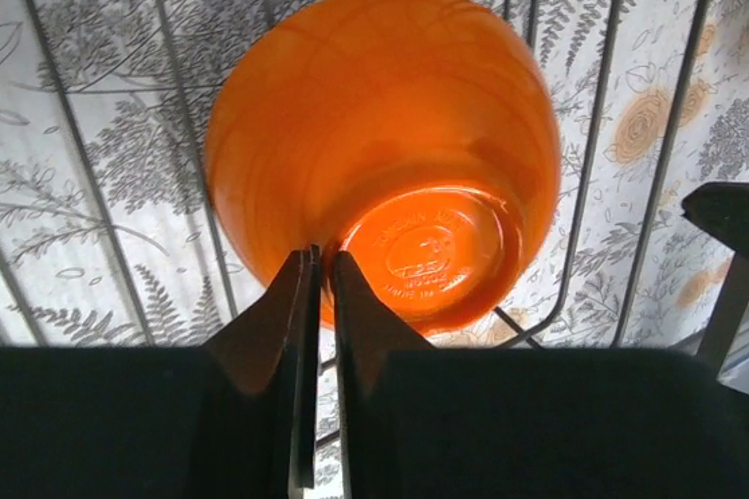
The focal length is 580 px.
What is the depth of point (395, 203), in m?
0.137
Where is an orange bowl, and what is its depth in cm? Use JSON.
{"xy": [381, 136], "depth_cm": 13.7}
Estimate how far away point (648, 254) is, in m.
0.403
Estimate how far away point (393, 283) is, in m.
0.153
